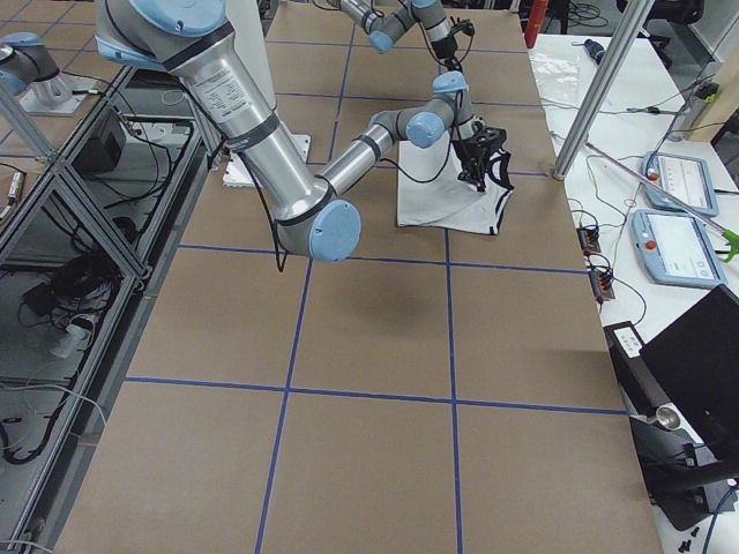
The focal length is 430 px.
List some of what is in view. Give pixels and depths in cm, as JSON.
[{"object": "aluminium frame post", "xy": [613, 69], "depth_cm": 111.3}, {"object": "metal reacher grabber tool", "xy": [732, 239], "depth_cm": 131.9}, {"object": "red fire extinguisher", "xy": [535, 17], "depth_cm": 203.0}]
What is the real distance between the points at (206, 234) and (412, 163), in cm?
72.3
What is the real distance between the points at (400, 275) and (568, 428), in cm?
56.1
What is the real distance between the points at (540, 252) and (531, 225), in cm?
10.5
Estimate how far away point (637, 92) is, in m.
1.933
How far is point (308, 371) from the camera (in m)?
1.052
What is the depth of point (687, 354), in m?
0.890
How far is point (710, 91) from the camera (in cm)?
157.0
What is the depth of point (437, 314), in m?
1.145
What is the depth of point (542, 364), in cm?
106.2
